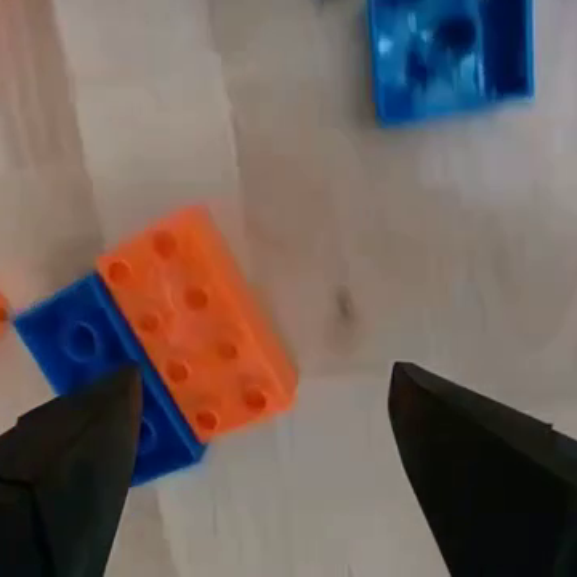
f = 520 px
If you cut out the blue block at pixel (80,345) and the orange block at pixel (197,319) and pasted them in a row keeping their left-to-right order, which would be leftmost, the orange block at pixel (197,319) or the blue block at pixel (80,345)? the blue block
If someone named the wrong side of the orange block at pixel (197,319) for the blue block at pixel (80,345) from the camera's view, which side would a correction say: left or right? left
